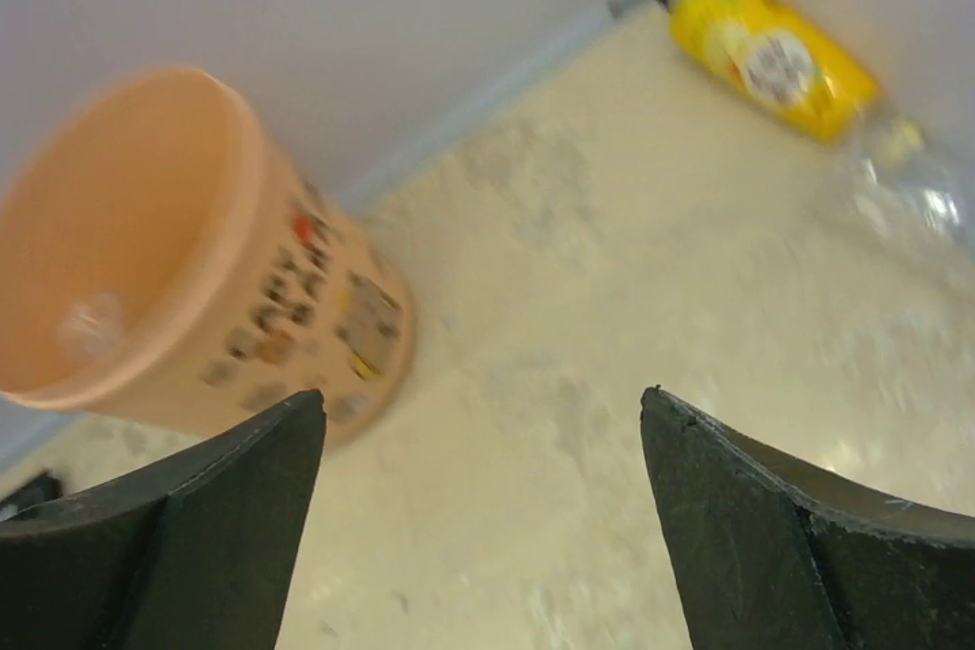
The Euclidean distance from the gripper fingertips to the yellow bottle at (772, 62) is 43.3cm.
